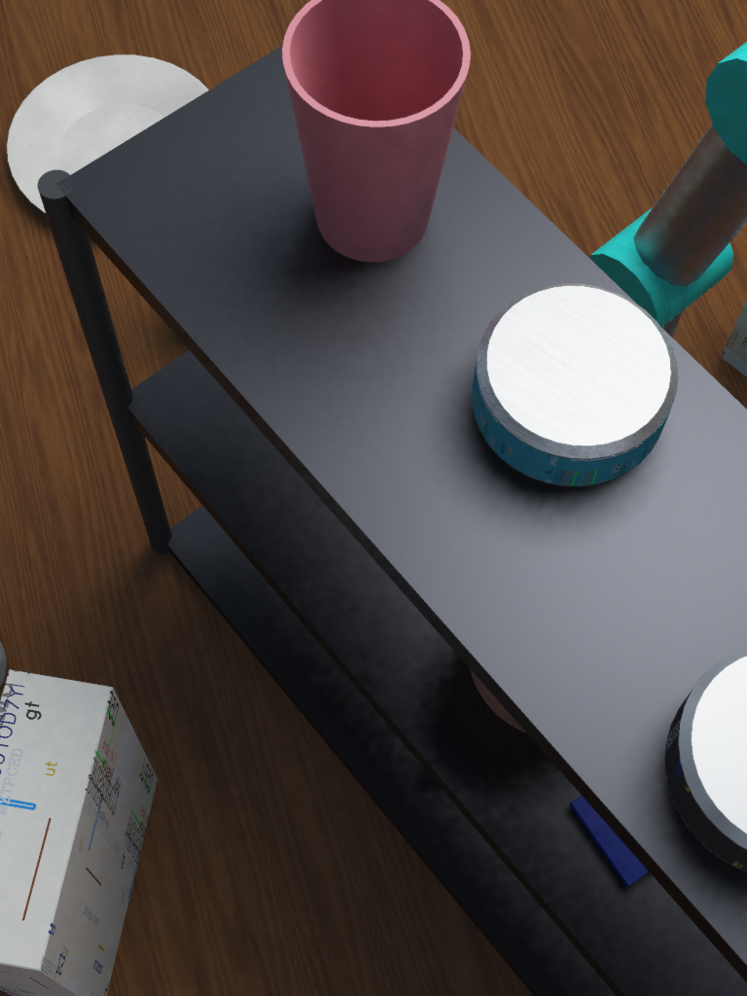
- Say whether the cup at 374,81 is located less than 90 cm from the camera that shot this.
- yes
- hey which is further back, pixel 459,884 or the can at 573,384
- pixel 459,884
- Order pixel 477,697 and pixel 172,674 by distance to the camera: which is closest?
- pixel 477,697
